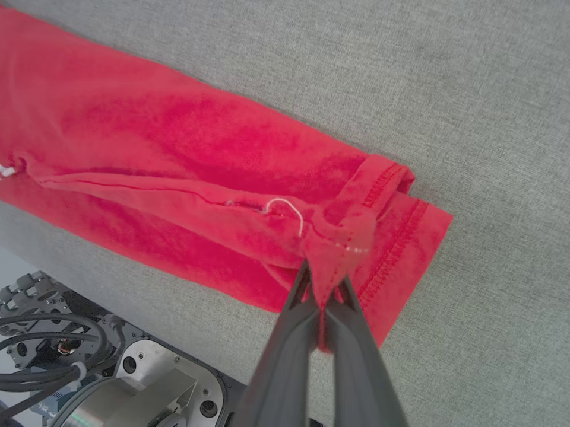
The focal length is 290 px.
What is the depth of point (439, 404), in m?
0.16
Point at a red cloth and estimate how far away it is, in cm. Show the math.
Location: (154, 159)
Edges: (135, 260), (205, 84)
Size in the image = sqrt((205 - 135)**2 + (260 - 84)**2) = 189 px
Physical size ~ 11.8 cm
Depth = focal length * physical size / size in the image = 290 * 11.8 / 189 = 18.1 cm
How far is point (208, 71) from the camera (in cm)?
17.2
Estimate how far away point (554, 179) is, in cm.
14.5
